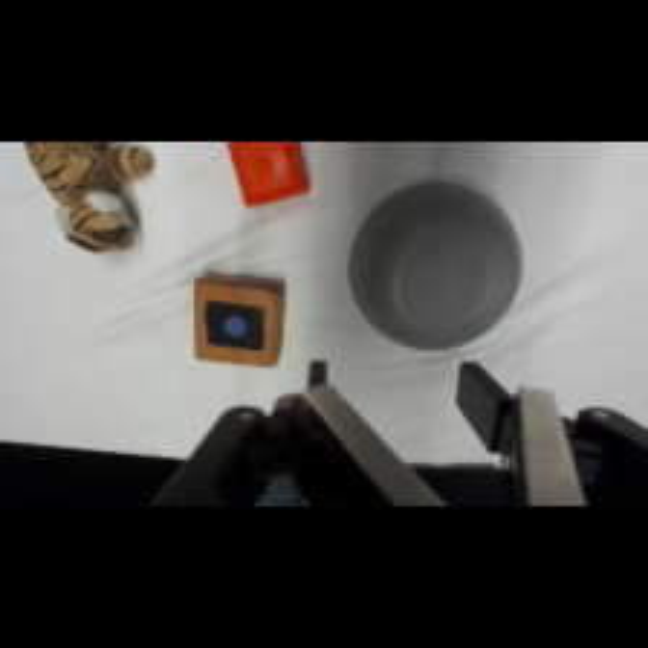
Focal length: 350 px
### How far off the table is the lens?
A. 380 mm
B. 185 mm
A. 380 mm

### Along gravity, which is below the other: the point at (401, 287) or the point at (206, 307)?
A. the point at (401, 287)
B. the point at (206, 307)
B. the point at (206, 307)

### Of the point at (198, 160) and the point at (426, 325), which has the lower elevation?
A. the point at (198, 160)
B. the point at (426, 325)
A. the point at (198, 160)

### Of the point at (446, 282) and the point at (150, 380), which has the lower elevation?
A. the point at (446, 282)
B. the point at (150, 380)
B. the point at (150, 380)

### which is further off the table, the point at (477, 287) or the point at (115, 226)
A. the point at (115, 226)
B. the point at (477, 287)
B. the point at (477, 287)

